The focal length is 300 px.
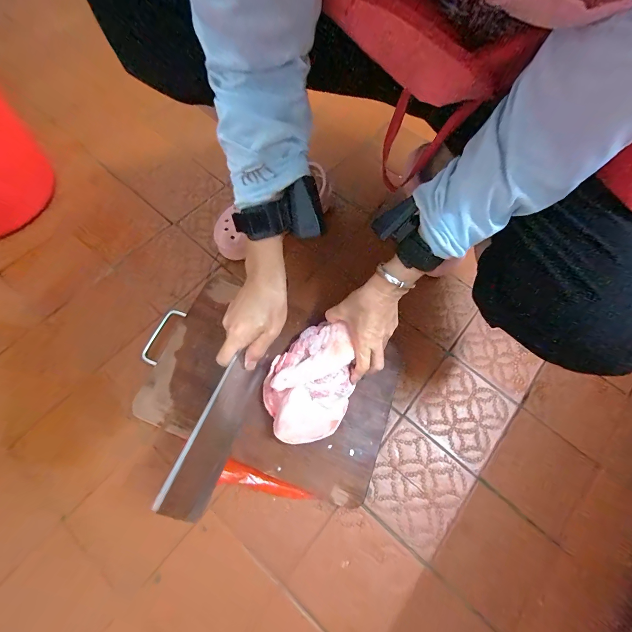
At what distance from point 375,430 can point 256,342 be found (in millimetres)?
241

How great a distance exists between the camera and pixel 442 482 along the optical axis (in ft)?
1.550

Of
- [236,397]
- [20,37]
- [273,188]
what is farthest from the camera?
[20,37]

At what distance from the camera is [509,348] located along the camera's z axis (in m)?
0.559

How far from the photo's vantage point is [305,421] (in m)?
0.434

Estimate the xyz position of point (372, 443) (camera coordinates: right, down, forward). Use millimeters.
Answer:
(85, 192, 459)

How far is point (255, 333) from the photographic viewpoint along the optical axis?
351 mm

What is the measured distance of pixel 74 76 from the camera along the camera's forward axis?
3.370 ft

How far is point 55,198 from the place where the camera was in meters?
0.648

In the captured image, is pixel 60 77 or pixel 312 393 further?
pixel 60 77

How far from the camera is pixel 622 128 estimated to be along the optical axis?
8.25 inches

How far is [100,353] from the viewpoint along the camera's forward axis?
0.531 metres

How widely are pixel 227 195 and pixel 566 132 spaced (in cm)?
59.0

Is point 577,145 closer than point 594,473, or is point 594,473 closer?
point 577,145

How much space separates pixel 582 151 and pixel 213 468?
45.2 cm

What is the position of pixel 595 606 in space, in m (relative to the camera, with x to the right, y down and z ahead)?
(0.391, 0.407, 0.426)

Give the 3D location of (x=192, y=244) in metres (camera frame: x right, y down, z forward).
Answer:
(-0.249, -0.145, 0.615)

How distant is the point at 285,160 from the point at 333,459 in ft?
1.309

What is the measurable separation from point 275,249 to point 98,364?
40.9cm

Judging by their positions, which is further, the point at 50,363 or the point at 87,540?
the point at 50,363

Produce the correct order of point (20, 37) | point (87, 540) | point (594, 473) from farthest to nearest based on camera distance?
point (20, 37)
point (594, 473)
point (87, 540)

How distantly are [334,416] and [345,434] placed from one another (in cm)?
3.8

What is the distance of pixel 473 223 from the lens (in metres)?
0.310
